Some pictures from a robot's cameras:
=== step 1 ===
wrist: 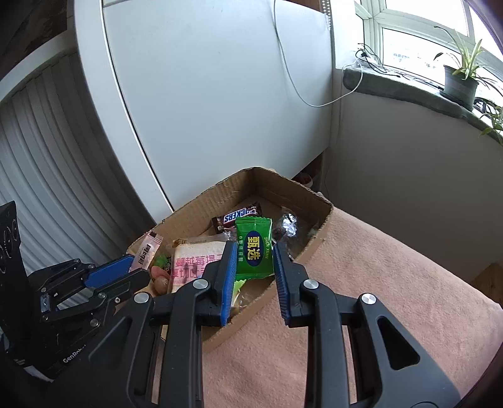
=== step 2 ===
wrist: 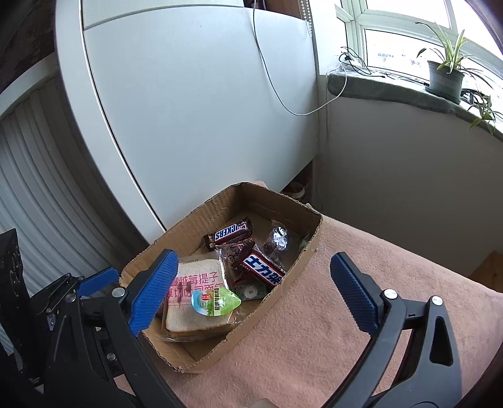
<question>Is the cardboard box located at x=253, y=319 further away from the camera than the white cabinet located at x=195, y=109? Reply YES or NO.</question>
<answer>NO</answer>
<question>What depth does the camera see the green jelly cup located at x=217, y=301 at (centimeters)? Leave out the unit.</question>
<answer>17.8</answer>
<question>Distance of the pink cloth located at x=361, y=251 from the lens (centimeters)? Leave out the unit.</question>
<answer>25.4</answer>
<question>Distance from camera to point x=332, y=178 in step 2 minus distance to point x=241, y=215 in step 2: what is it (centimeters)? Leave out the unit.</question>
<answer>40.5</answer>
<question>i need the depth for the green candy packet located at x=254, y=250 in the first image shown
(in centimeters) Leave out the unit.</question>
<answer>12.0</answer>
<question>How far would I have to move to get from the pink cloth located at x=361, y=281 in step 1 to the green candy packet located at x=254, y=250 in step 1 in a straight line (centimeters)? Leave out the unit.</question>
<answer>19.3</answer>
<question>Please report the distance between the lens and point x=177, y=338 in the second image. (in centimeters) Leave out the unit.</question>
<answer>16.7</answer>
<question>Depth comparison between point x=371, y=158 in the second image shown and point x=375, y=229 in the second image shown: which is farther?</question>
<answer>point x=375, y=229 in the second image shown</answer>
